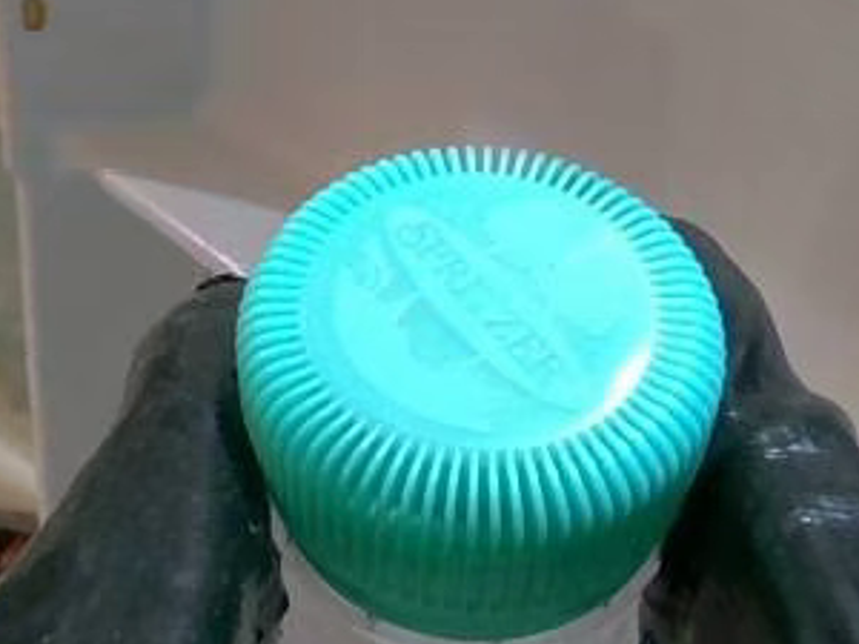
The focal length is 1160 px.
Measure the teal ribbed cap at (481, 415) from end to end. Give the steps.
Physical span ≈ 3.6 cm
Edges: (481, 150), (481, 636)
Apparent span = 636 − 150 = 486 px
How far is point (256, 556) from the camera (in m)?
0.067
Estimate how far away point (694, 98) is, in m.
0.315
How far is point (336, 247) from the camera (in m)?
0.081
